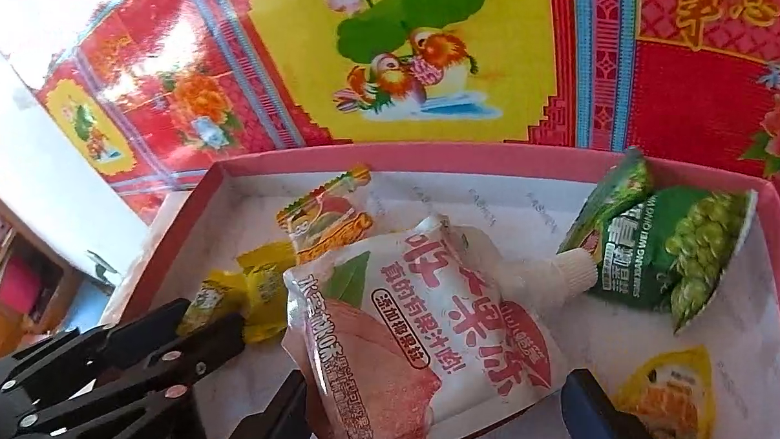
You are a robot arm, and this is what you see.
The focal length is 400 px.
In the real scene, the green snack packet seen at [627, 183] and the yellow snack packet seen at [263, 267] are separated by 14.8 centimetres, point to point.
